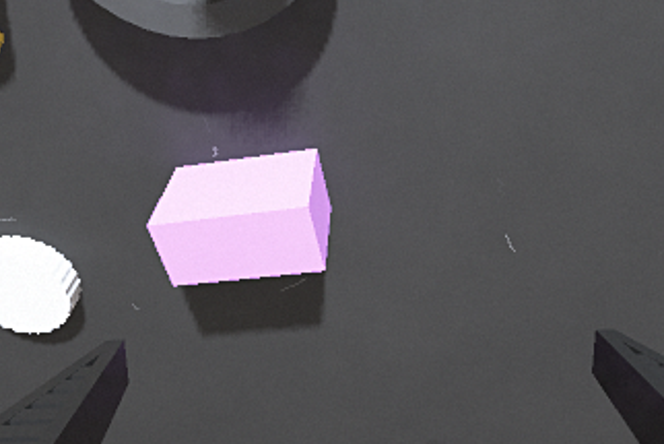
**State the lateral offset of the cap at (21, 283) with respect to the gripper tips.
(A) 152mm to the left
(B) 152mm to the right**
(A)

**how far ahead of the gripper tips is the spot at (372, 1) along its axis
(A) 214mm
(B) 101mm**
(B)

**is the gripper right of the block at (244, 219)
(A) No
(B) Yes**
(B)

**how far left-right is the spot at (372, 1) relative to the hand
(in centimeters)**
1.0cm to the right

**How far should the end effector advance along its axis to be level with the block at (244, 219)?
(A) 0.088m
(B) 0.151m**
(A)

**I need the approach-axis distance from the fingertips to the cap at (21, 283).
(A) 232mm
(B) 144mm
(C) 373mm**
(B)

